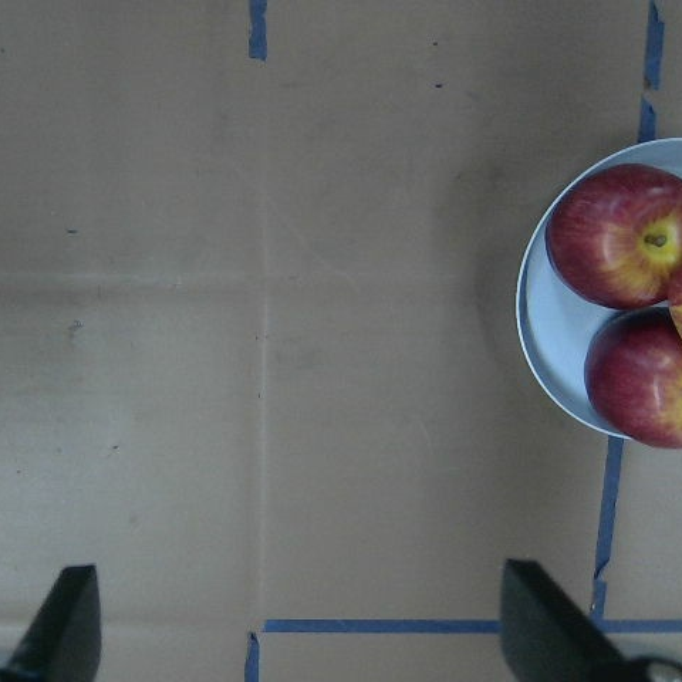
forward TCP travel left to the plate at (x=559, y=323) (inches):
10.0
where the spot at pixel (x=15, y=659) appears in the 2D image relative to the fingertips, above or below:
below
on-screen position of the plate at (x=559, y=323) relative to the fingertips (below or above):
above
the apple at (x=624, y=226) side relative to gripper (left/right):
right
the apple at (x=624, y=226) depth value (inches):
13.4
